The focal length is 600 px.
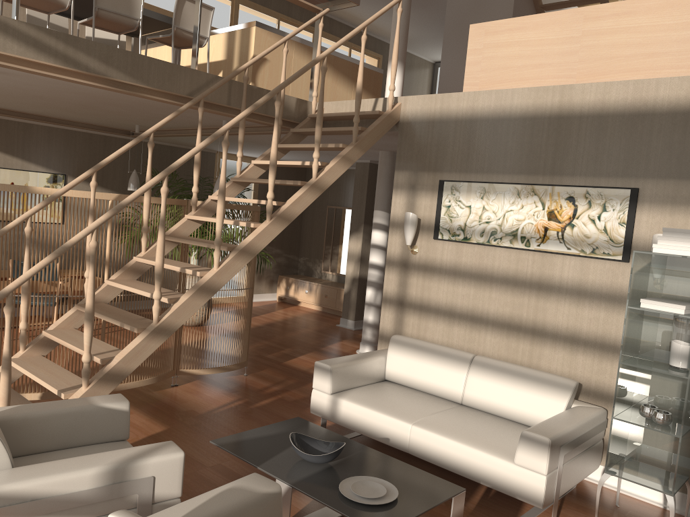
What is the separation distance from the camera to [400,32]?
6.78 metres

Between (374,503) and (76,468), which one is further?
(374,503)

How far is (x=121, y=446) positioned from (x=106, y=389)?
0.55 meters

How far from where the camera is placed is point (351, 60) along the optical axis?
25.1 feet

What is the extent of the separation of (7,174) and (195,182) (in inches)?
141

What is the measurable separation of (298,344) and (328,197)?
3.71 m

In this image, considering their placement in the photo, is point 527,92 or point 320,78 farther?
point 320,78

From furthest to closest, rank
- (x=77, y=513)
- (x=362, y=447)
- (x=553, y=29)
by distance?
1. (x=553, y=29)
2. (x=362, y=447)
3. (x=77, y=513)

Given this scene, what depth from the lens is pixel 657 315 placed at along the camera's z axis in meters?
3.57

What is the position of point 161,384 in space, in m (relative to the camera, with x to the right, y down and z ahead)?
(-1.62, 1.11, 5.29)

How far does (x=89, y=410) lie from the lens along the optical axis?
3004 mm

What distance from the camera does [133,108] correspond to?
5872 mm

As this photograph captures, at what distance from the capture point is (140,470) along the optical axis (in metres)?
2.45

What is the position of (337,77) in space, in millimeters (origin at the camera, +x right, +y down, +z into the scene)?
(-89, -2281, 7505)

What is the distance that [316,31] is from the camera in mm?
5830

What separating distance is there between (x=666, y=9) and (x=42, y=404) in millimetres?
4461

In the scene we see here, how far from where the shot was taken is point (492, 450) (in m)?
3.43

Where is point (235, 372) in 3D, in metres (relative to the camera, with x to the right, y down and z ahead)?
(-1.07, 1.12, 5.85)

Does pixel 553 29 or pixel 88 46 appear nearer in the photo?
pixel 88 46

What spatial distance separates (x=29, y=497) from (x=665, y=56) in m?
4.35

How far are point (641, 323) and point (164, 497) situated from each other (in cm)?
282

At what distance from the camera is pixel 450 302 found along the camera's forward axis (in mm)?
4842

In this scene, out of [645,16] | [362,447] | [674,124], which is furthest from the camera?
[645,16]
